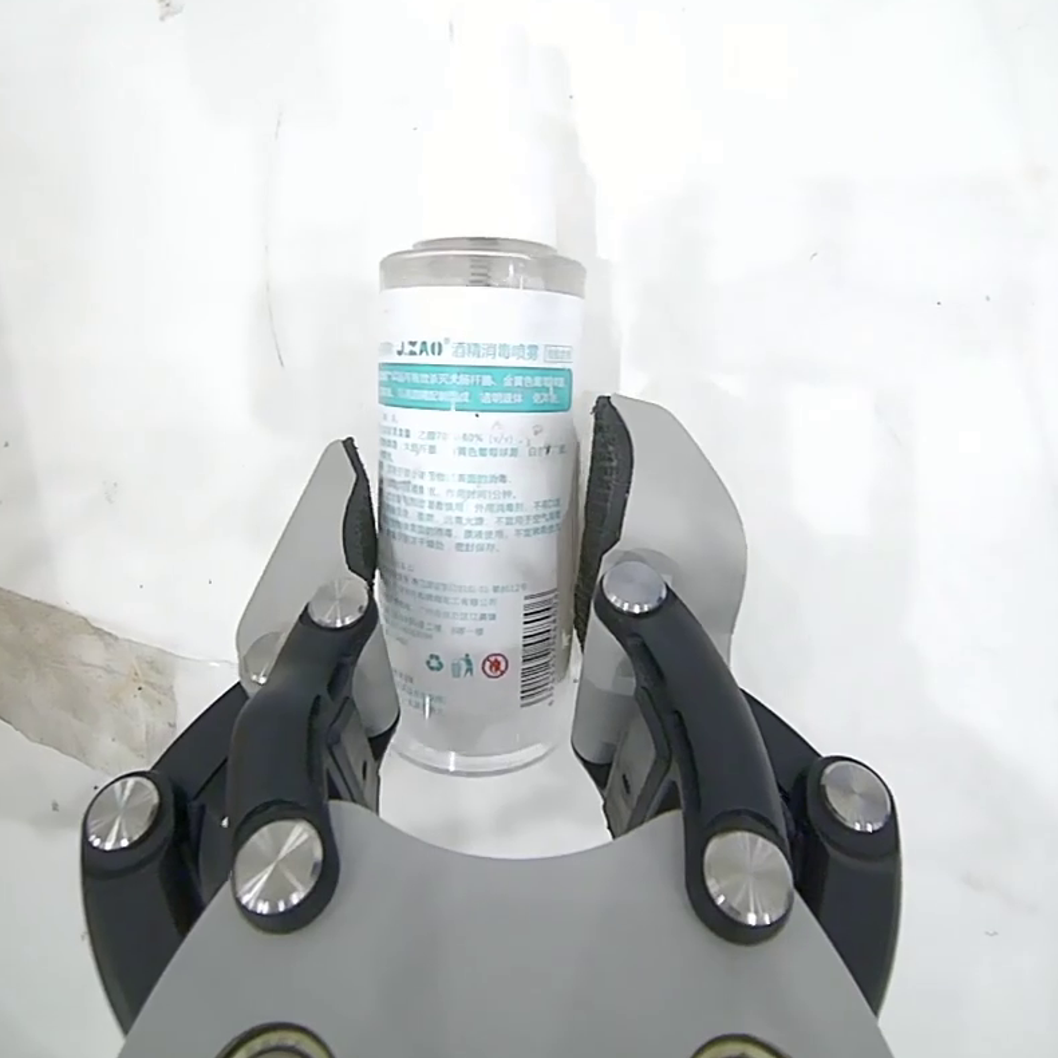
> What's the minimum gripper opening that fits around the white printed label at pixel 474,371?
approx. 3 cm
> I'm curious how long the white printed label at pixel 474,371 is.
approx. 7 cm
